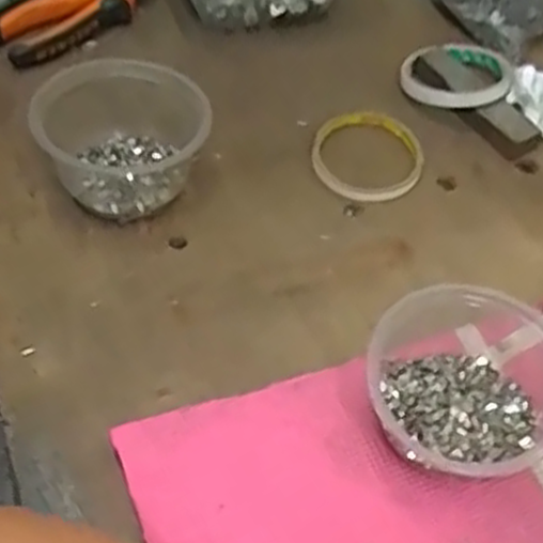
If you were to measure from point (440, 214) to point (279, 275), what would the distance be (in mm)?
133

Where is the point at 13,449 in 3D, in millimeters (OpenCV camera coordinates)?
(-150, 103, 486)

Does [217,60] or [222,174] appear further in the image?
[217,60]

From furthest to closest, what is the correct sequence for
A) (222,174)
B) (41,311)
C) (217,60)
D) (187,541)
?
1. (217,60)
2. (222,174)
3. (41,311)
4. (187,541)

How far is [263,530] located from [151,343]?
5.58 inches

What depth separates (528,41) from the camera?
0.73 m

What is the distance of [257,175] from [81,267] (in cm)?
14.7

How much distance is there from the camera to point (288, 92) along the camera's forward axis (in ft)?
2.23

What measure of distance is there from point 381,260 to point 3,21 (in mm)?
348

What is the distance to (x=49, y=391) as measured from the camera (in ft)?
1.70

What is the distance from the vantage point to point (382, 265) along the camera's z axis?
57.7cm

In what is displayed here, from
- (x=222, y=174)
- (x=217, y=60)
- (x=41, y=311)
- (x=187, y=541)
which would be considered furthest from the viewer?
(x=217, y=60)

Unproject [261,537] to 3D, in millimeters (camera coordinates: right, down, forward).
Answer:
(-6, 142, 443)

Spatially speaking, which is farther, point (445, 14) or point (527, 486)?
point (445, 14)

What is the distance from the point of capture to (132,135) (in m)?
0.61

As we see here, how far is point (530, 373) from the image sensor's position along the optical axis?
519 mm

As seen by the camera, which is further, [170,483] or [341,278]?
[341,278]

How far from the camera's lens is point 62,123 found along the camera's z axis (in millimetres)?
572

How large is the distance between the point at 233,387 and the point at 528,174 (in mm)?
293

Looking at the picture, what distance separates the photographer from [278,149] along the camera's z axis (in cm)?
64.7

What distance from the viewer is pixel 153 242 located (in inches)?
22.69

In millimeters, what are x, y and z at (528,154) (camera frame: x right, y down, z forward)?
(195, -88, 652)

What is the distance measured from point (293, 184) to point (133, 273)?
139 mm
